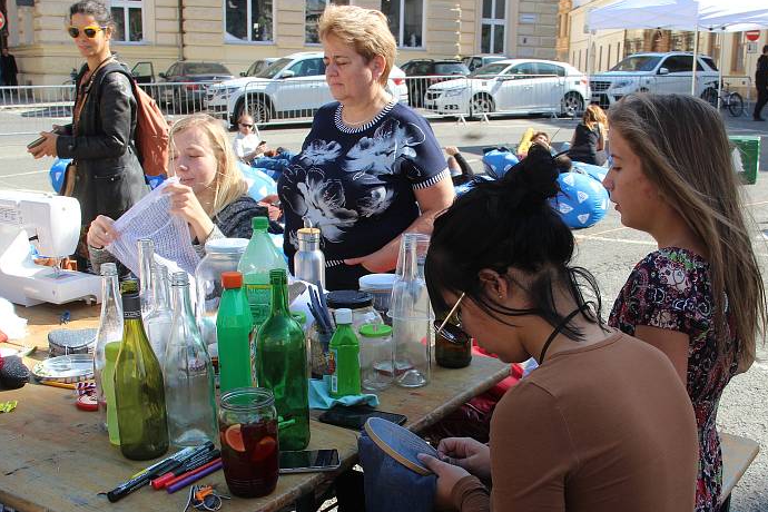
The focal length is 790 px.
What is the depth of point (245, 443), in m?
1.532
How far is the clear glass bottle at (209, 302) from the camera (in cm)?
241.6
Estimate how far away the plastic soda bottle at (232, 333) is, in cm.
186.6
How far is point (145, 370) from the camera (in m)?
1.693
